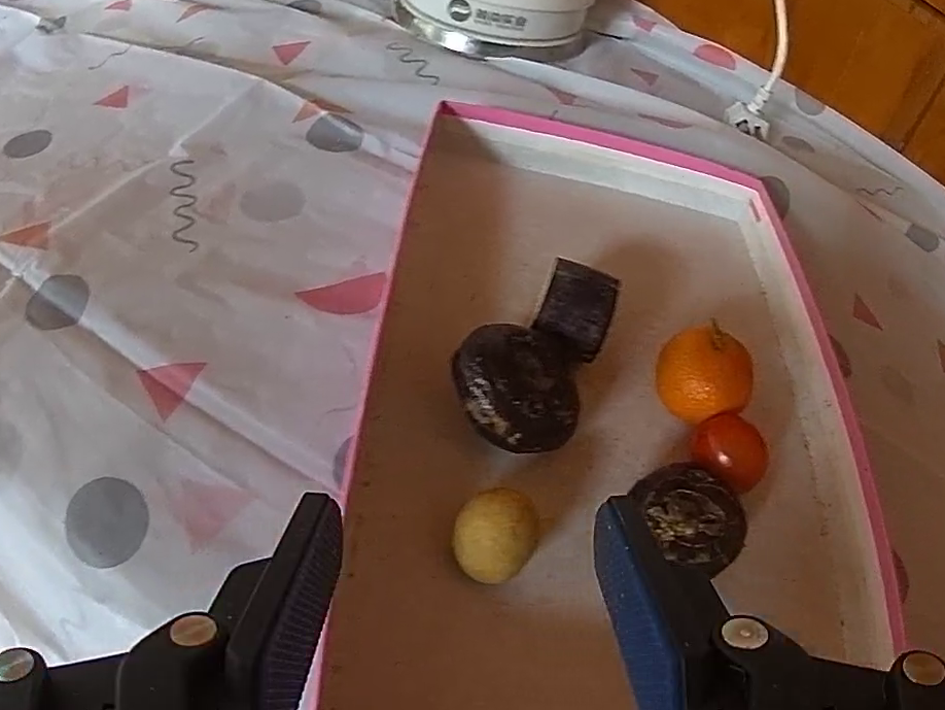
Query: the small yellowish fruit located at (496, 528) broader than 4 cm
Options: Yes | No
Result: No
Query: Work out how far the pink tray is from the camera's viewpoint.
Options: 16.0 cm | 29.7 cm
Result: 16.0 cm
